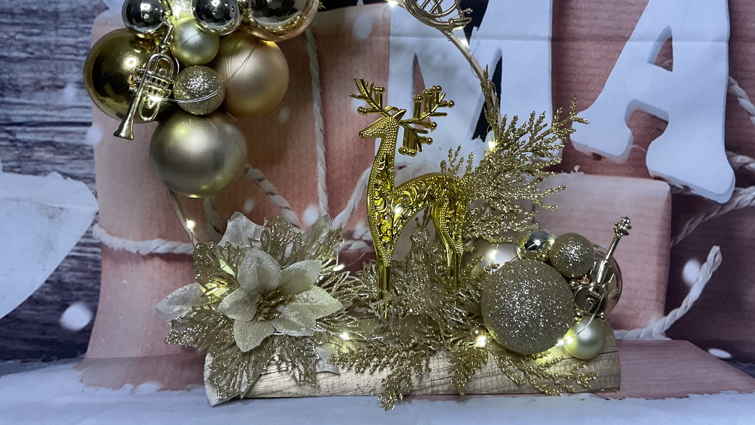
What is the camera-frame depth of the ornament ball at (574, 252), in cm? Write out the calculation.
Edges: (549, 255), (594, 255)
True span parallel to the image plane ~ 3.1 cm
Apparent span = 594 - 549 = 45 px
Focal length ~ 720 px
Depth = focal length * true span / apparent span = 720 * 3.1 / 45 = 49.6 cm
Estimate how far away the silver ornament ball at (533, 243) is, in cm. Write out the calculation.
Edges: (535, 224), (523, 259)
True span parallel to the image plane ~ 2.7 cm
Apparent span = sqrt((535 - 523)**2 + (259 - 224)**2) = 37 px
Depth = focal length * true span / apparent span = 720 * 2.7 / 37 = 52.5 cm
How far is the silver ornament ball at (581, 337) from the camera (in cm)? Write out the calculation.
Edges: (562, 339), (605, 339)
True span parallel to the image plane ~ 2.9 cm
Apparent span = 605 - 562 = 43 px
Depth = focal length * true span / apparent span = 720 * 2.9 / 43 = 48.6 cm
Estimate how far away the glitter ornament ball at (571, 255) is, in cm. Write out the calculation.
Edges: (549, 255), (594, 255)
True span parallel to the image plane ~ 3.1 cm
Apparent span = 594 - 549 = 45 px
Depth = focal length * true span / apparent span = 720 * 3.1 / 45 = 49.6 cm
